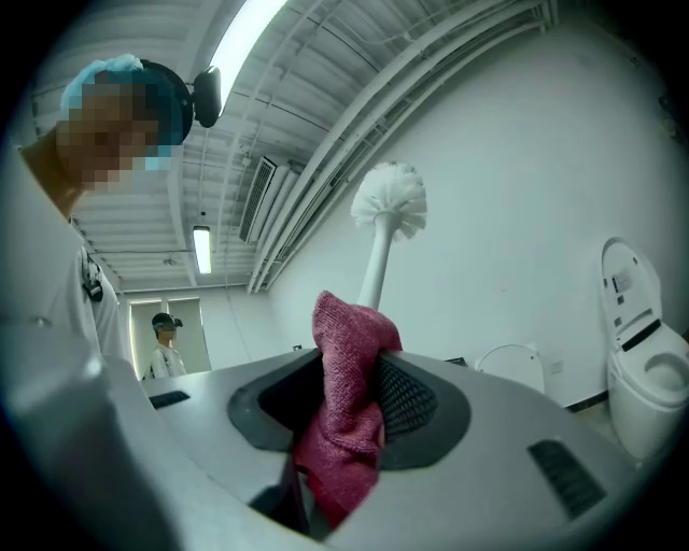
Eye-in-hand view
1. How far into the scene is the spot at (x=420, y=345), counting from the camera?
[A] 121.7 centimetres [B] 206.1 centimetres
A
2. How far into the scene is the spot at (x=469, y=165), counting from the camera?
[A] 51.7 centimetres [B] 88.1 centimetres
B
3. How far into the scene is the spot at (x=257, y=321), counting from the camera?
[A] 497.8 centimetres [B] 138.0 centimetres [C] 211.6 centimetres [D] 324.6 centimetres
D
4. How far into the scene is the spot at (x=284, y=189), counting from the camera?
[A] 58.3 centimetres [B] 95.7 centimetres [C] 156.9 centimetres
C
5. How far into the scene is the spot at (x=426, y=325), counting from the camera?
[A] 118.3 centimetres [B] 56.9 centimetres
A
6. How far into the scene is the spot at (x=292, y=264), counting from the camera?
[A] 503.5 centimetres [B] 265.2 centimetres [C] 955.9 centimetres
B
